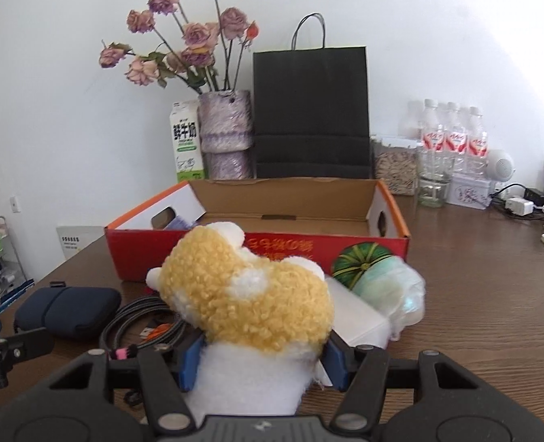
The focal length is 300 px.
Prompt: How far is the surface at 466,203 beyond the surface at 310,404 as seen from the camera? Reply in plain English.
Response: The depth gap between the surface at 310,404 and the farther surface at 466,203 is 38.9cm.

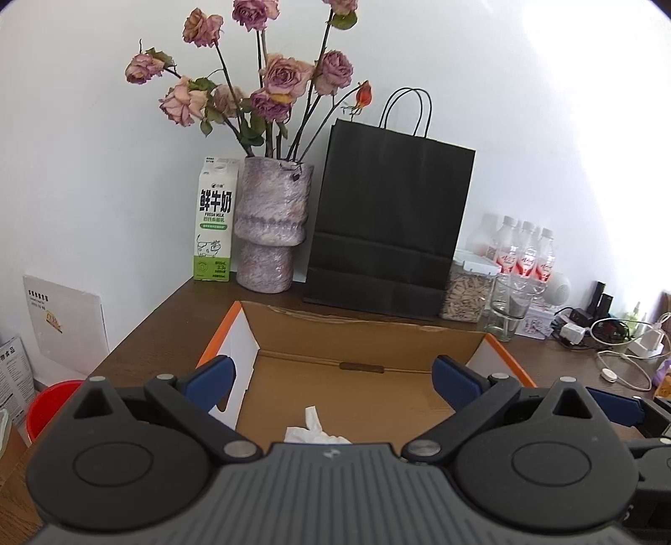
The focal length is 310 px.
Prompt: How far is the surface at 565,78 beyond the surface at 180,120 as seen from the camera? Reply in plain English.
Response: The depth gap between the surface at 180,120 and the farther surface at 565,78 is 12.9cm.

